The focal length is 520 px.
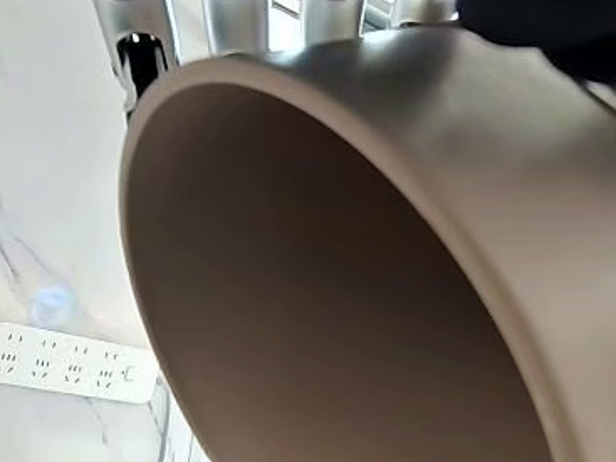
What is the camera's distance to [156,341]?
131 mm

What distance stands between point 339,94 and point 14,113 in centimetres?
66.4

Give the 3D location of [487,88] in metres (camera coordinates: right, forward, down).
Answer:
(0.027, 0.078, -0.022)

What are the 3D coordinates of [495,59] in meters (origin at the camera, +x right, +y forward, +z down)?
(0.032, 0.086, -0.029)

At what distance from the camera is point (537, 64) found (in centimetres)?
8.9

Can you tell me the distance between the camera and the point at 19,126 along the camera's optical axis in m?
0.624

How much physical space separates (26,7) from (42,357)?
411mm

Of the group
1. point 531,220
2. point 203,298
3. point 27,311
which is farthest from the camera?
point 27,311

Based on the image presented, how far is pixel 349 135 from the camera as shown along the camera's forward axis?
0.211ft

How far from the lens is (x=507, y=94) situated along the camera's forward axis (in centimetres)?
7.8

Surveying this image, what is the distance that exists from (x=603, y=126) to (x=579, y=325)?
0.040 metres

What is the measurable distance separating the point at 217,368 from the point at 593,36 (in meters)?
0.110

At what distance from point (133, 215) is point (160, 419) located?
2.279 feet

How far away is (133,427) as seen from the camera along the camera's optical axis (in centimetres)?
71.5

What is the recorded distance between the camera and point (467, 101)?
7.3 centimetres

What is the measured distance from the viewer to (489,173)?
2.44 inches

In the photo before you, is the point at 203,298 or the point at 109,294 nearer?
the point at 203,298

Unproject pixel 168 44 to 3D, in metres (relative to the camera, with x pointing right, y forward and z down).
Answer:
(-0.030, 0.113, -0.040)

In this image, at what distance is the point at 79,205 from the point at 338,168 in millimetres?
607

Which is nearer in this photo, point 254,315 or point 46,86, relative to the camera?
point 254,315

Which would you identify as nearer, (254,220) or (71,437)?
(254,220)

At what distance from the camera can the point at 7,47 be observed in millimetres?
615

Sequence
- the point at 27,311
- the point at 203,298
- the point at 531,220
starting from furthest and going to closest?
1. the point at 27,311
2. the point at 203,298
3. the point at 531,220
